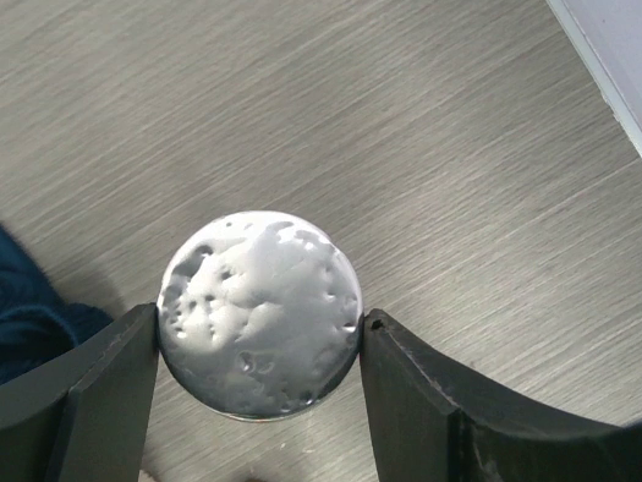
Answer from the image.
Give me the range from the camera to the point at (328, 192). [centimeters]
35.5
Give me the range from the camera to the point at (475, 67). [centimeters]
36.2
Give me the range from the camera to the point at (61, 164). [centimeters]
35.0
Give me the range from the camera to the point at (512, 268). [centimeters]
35.7
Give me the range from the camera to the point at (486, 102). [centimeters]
36.1
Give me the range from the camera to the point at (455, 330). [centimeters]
35.4
